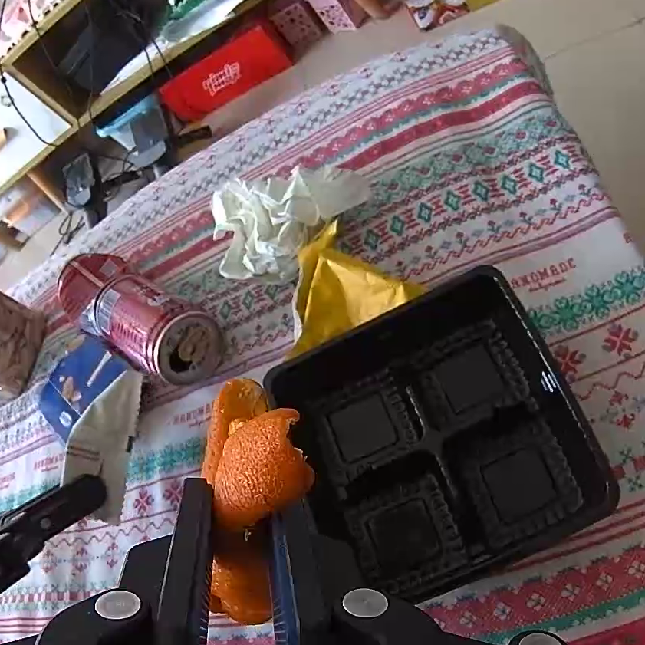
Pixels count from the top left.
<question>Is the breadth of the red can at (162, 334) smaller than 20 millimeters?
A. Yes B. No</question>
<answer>B</answer>
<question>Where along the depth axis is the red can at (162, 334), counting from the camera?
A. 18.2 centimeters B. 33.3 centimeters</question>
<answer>B</answer>
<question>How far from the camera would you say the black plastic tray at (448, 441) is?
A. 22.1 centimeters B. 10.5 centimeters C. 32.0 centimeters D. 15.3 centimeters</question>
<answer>A</answer>
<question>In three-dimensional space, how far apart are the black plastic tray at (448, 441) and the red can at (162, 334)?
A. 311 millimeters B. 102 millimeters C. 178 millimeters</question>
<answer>C</answer>
